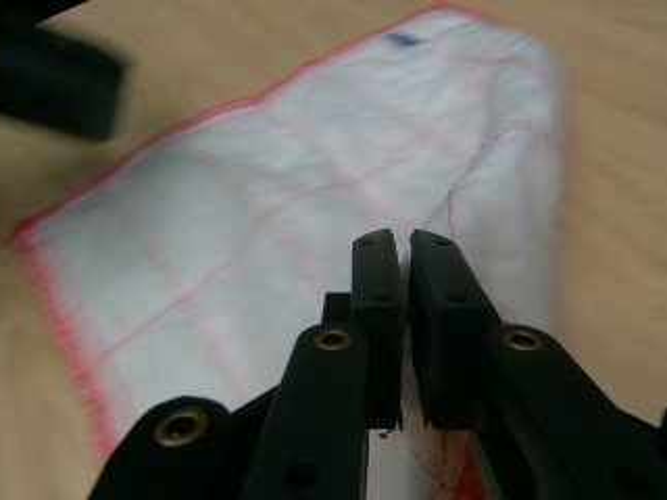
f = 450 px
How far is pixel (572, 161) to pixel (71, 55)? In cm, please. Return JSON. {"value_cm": 19.9}
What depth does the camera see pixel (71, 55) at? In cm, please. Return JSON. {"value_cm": 16.2}
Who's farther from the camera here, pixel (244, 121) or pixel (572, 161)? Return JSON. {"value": "pixel (244, 121)"}
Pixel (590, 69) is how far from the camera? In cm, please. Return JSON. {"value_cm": 22.6}
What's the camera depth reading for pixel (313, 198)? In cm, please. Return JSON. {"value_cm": 19.9}
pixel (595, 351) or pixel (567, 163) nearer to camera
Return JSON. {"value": "pixel (595, 351)"}
